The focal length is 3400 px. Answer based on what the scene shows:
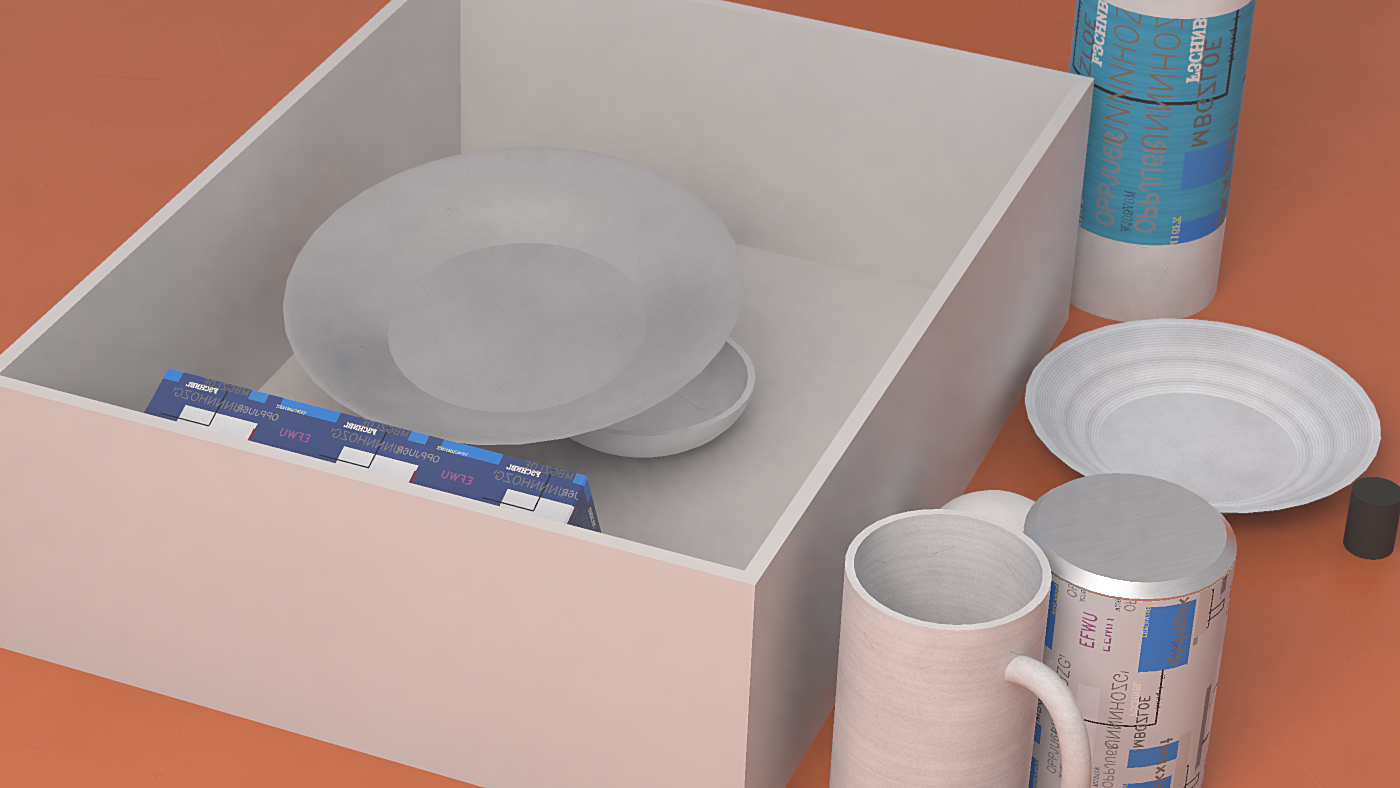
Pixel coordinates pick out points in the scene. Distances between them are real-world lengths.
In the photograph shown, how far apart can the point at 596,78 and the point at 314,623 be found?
399 millimetres

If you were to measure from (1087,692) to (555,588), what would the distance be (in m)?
0.19

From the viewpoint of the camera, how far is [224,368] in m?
1.40

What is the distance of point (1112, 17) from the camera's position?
143.8 centimetres

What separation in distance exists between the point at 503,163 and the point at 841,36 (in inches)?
6.54

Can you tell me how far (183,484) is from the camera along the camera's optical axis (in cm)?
120.5

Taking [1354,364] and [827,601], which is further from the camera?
[1354,364]

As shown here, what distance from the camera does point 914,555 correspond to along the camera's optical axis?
118.8cm

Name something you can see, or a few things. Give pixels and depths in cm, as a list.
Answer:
- plate (1205, 412): 144.1 cm
- can (1133, 625): 116.0 cm

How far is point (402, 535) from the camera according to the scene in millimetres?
1178

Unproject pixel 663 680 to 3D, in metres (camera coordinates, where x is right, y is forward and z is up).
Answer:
(-0.013, 1.166, -0.098)

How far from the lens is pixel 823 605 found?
1.22 meters

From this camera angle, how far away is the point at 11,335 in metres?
1.47

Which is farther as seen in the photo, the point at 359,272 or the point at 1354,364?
the point at 1354,364

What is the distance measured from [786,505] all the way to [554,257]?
139mm

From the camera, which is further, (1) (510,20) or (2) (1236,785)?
(1) (510,20)

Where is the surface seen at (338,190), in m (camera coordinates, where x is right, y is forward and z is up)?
(-0.155, 1.462, 0.087)

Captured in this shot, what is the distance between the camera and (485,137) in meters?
1.57
